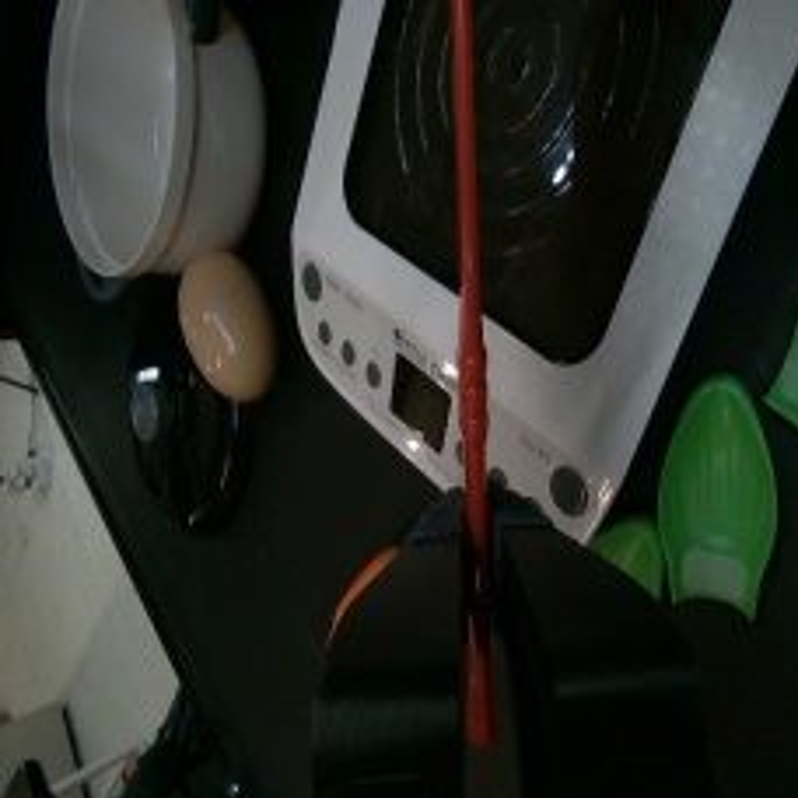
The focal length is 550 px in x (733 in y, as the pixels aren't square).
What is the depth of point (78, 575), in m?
1.964
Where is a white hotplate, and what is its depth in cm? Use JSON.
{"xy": [579, 159], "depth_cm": 16.0}
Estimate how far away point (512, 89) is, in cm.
16.9
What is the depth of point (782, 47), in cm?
13.0
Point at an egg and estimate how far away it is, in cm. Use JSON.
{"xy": [229, 323], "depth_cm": 25.2}
